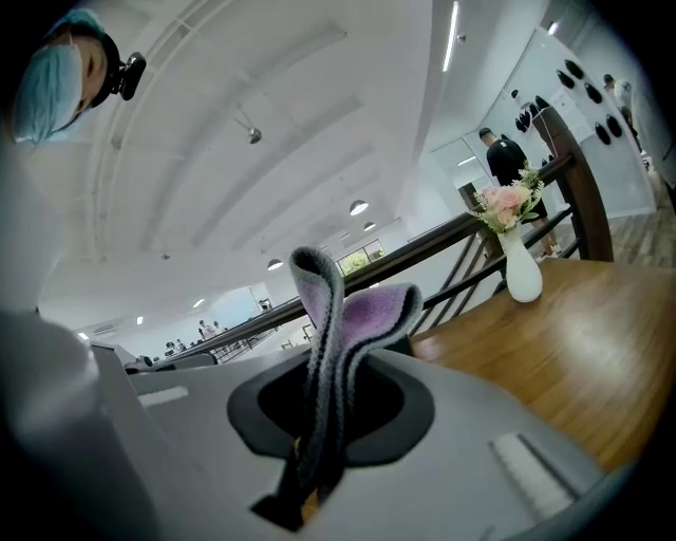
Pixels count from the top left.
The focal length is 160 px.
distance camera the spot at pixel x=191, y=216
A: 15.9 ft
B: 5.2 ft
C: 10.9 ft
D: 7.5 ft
C
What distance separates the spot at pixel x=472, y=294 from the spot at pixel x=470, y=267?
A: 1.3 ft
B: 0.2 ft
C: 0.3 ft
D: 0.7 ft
A
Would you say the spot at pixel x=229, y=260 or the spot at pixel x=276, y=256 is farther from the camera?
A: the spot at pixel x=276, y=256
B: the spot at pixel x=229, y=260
A
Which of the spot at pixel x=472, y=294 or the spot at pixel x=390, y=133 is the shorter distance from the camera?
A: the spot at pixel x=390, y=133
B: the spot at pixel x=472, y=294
B
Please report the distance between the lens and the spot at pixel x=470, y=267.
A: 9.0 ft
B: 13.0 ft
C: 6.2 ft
C
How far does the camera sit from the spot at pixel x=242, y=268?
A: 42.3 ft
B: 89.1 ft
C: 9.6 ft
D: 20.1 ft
D
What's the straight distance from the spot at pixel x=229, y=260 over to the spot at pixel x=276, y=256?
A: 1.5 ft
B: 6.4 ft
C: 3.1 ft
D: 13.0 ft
B
